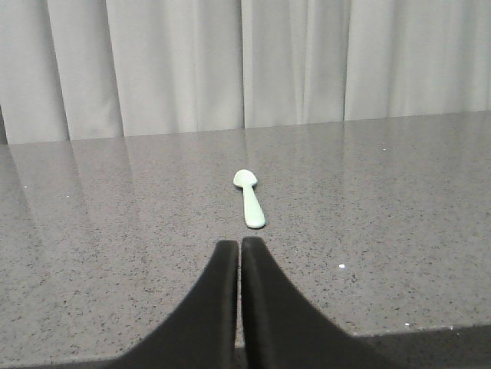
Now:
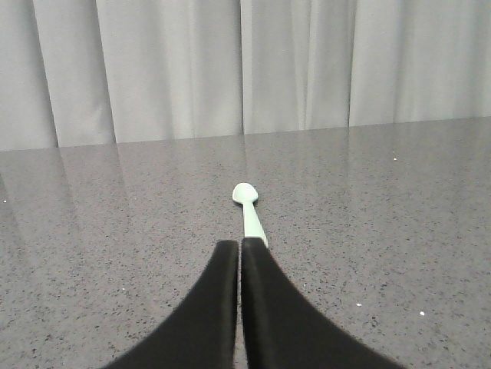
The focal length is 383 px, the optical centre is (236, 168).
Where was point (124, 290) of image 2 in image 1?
[139, 256]
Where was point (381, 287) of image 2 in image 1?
[362, 253]
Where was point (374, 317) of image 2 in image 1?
[354, 275]
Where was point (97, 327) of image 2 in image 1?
[117, 284]
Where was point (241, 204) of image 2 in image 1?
[241, 188]
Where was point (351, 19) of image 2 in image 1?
[346, 19]
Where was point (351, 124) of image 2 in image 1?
[346, 119]
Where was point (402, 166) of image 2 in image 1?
[390, 155]
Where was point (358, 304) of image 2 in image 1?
[341, 266]
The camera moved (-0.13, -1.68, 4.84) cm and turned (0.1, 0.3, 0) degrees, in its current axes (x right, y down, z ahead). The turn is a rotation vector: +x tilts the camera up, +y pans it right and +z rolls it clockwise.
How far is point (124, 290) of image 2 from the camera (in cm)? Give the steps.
In image 1: (139, 256)
Lens distortion: small
With the camera's turn undone = (139, 256) rotated by (-0.1, -0.3, 0) degrees = (137, 257)
Shift in y = 257 − 290 = -33 px
Pixels from centre = 257 − 168 = 89 px
Depth = (focal length × move down − pixels from centre × move ahead) / shift = (383 × (-1.68) − 89 × 4.84) / (-33) = (-643.44 − 430.76) / (-33) = -1074.2 / (-33) = 32.6 cm
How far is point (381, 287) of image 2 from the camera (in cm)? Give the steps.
In image 1: (362, 253)
Lens distortion: small
With the camera's turn undone = (362, 253) rotated by (-0.1, -0.3, 0) degrees = (360, 254)
Shift in y = 254 − 287 = -33 px
Pixels from centre = 254 − 168 = 86 px
Depth = (focal length × move down − pixels from centre × move ahead) / shift = (383 × (-1.68) − 86 × 4.84) / (-33) = (-643.44 − 416.24) / (-33) = -1059.68 / (-33) = 32.1 cm
